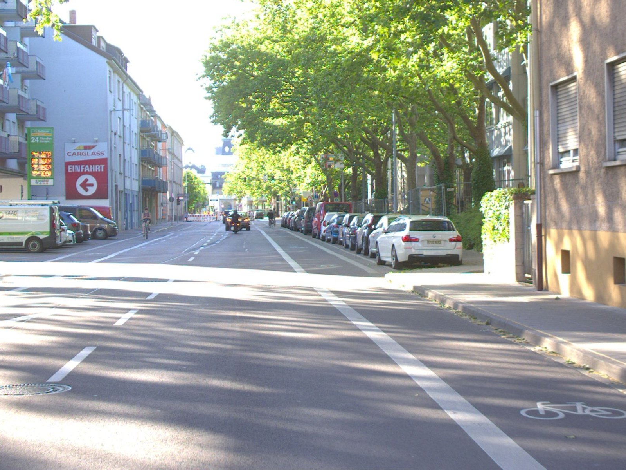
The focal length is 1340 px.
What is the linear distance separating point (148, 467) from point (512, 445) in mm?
2346

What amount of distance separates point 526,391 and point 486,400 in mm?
595

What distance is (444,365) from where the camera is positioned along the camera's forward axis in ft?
41.9

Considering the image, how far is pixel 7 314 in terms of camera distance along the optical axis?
61.8ft

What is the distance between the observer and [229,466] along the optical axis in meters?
7.96

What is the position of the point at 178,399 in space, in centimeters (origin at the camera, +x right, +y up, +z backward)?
(-106, -129, -1060)

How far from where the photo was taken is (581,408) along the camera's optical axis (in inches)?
395

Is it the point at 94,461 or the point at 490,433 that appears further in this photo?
the point at 490,433

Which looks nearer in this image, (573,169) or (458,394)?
(458,394)

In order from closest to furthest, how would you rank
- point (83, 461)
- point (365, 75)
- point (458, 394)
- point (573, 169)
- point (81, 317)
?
point (83, 461) → point (458, 394) → point (81, 317) → point (573, 169) → point (365, 75)

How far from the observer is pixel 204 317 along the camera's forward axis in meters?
18.3

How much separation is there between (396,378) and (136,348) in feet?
11.6

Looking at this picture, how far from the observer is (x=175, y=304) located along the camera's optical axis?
2080 cm

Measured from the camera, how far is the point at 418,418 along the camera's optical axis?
31.7 feet

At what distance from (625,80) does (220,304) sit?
6947mm

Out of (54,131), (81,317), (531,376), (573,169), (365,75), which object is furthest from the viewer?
(54,131)

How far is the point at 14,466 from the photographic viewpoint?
7842mm

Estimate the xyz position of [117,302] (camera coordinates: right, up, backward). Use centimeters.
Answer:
(-303, -104, -2077)

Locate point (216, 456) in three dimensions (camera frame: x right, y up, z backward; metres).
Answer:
(-0.58, -1.33, -8.12)

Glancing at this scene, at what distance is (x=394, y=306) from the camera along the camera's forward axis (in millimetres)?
20529

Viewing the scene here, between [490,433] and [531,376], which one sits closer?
[490,433]

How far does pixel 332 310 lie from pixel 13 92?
5604 centimetres

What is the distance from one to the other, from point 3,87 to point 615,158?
57750 millimetres
